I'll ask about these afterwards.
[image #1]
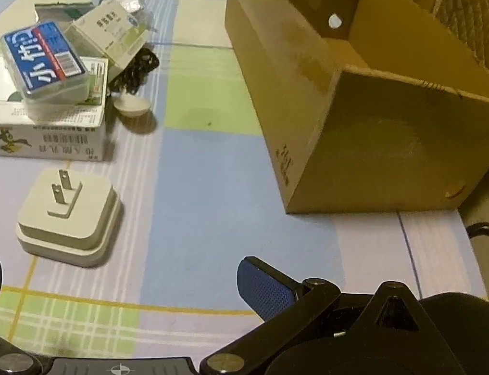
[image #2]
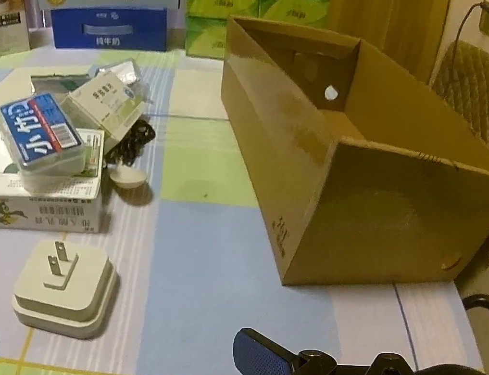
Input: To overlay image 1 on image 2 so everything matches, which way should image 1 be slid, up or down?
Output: Down.
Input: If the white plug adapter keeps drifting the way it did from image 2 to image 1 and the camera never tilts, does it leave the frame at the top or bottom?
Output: Top.
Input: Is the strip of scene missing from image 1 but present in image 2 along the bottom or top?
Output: Top.
